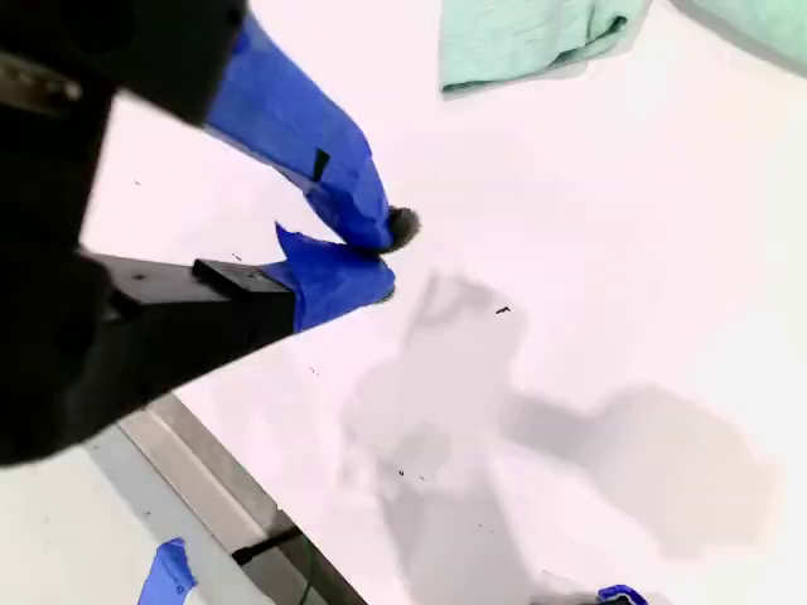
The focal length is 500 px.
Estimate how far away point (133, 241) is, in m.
0.268
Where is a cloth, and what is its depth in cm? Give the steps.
Location: (494, 40)
Opposite edges: (440, 45), (613, 45)
Size in the image = 613 − 440 = 173 px
True size ≈ 5.4 cm
Depth = focal length × true size / size in the image = 500 × 5.4 / 173 = 15.6 cm
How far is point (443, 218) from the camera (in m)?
0.177
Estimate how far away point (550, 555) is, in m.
0.160
